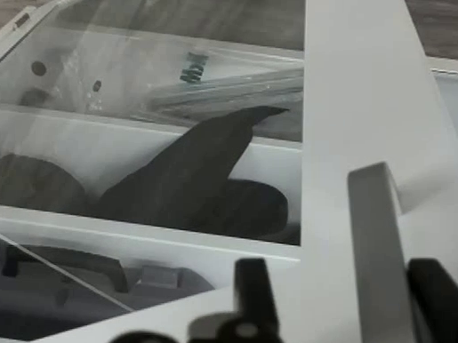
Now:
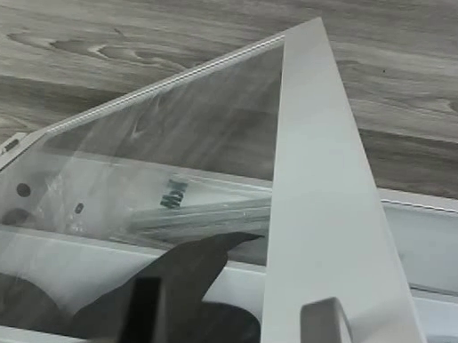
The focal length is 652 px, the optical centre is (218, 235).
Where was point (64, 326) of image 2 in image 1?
[92, 208]
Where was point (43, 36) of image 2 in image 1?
out of view
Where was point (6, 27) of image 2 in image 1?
out of view
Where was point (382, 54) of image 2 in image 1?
out of view
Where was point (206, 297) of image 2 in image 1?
[232, 174]
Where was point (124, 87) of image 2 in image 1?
out of view
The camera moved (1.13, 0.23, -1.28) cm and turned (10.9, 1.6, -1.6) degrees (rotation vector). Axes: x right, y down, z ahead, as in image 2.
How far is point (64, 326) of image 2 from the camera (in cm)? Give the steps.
Same point in image 1: (92, 208)
Lens distortion: small
Corrected for the turn = (92, 208) rotated by (-10.9, -1.6, 1.6) degrees = (71, 329)
Parallax in x = 71 - 64 = 7 px, too small to triangulate
Depth by eye: about 90.8 cm
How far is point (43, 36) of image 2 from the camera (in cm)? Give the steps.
Same point in image 1: out of view, so can't triangulate
Depth by eye: about 130.8 cm
